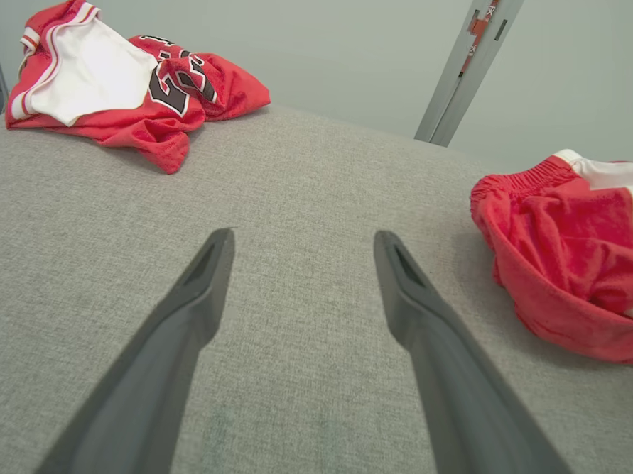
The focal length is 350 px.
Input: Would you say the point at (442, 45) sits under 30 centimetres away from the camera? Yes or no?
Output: No
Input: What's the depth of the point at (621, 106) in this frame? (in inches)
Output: 25.9 inches, roughly.
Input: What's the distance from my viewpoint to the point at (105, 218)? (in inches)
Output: Depth: 8.4 inches.
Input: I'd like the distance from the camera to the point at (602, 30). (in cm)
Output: The depth is 58.6 centimetres.
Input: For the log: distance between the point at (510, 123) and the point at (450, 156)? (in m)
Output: Roughly 0.396 metres in a straight line.
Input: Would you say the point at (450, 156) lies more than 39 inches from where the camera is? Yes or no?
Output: No
